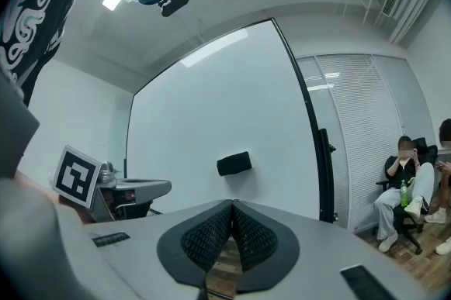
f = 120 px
breadth of the eraser at (234, 164) = 6 cm
depth of the eraser at (234, 164) = 33 cm
